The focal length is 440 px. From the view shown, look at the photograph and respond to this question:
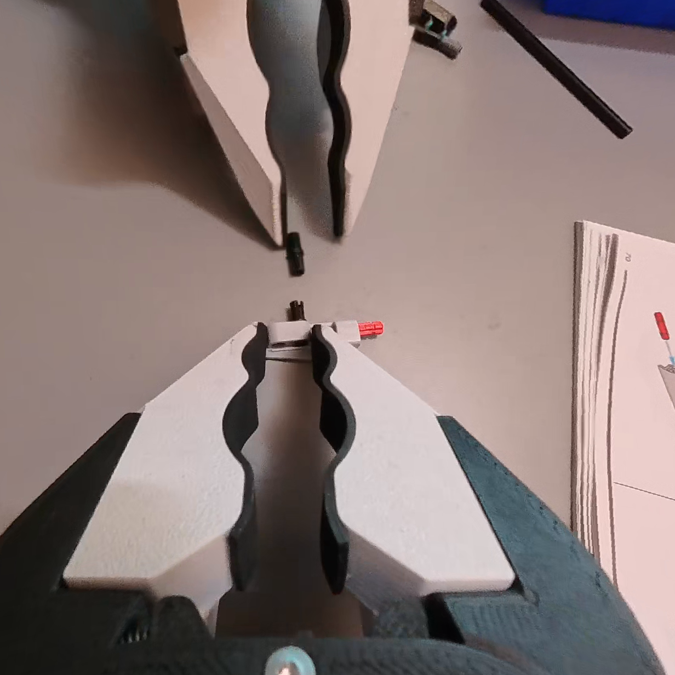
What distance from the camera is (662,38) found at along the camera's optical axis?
251 mm

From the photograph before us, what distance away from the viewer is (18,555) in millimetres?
59

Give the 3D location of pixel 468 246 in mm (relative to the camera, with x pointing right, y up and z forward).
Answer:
(50, 35, 186)

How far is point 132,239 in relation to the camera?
15.9 centimetres

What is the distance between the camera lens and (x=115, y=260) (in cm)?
15.5

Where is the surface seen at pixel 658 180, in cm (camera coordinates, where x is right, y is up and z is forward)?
(13.7, 6.7, 21.7)

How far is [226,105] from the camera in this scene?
135mm

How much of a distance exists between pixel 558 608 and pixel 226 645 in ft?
0.147

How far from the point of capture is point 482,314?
0.176 metres

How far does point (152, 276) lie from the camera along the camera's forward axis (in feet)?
0.509

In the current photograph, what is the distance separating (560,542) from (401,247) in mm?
128

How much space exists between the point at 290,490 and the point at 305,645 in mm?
91

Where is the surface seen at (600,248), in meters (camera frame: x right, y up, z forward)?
(0.103, 0.035, 0.194)

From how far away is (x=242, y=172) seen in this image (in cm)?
14.8

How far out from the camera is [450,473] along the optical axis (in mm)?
82

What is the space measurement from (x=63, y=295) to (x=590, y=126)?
23.5 centimetres
